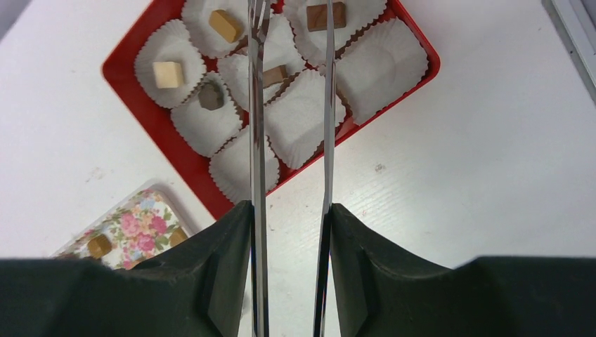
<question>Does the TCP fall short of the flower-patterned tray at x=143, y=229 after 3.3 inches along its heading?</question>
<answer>Yes.</answer>
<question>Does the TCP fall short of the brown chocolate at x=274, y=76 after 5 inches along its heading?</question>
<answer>Yes.</answer>
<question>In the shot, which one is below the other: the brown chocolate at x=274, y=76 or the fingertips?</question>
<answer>The fingertips.</answer>
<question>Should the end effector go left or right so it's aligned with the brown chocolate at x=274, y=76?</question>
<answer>Left.</answer>
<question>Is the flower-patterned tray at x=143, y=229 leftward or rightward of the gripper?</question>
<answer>Left.</answer>
